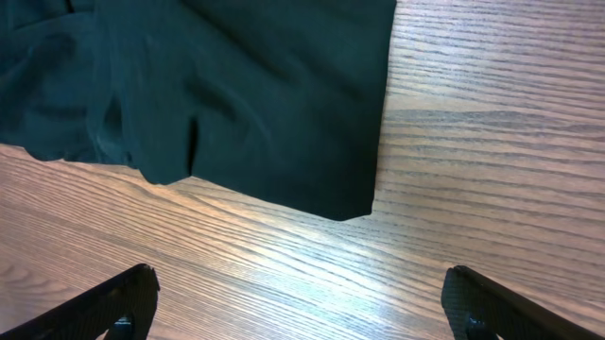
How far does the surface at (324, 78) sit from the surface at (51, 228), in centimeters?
Approx. 36.1 centimeters
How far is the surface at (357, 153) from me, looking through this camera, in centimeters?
Approx. 23.5 centimeters
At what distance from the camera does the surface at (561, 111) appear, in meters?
Approx. 0.194 meters
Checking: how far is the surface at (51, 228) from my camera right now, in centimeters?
Approx. 35.5 centimeters
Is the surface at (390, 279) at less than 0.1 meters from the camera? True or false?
False
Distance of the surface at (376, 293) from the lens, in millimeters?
Approx. 258 millimeters
